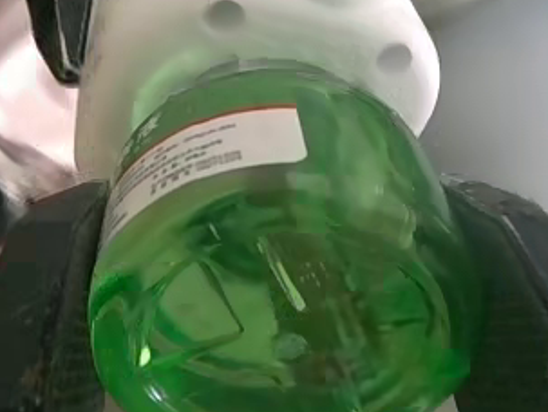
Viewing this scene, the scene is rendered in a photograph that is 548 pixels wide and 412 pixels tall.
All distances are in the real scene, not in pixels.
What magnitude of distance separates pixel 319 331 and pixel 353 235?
0.01 meters

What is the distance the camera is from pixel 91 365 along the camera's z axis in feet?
0.26

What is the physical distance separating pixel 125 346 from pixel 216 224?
0.71 inches

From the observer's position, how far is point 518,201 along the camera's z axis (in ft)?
0.28

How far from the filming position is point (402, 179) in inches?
3.01

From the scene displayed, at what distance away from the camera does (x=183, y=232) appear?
7.1 centimetres

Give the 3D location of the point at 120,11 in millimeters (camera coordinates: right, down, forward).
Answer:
(-20, -26, 93)

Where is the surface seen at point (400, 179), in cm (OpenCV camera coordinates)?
(1.3, -0.3, 7.6)

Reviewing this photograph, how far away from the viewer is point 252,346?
7.8cm

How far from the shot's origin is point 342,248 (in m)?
0.07

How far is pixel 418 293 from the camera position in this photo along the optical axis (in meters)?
0.07

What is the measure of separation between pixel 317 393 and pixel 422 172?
27mm

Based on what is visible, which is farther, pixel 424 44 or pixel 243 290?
pixel 424 44

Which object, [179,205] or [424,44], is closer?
[179,205]

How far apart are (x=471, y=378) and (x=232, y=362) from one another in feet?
0.09

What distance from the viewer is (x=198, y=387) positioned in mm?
81

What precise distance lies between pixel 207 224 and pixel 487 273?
0.03 meters

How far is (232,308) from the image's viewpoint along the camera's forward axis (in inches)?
2.98

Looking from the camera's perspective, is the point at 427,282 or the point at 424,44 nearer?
the point at 427,282

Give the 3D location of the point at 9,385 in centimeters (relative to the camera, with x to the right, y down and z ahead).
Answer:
(-2.2, 1.5, 6.1)
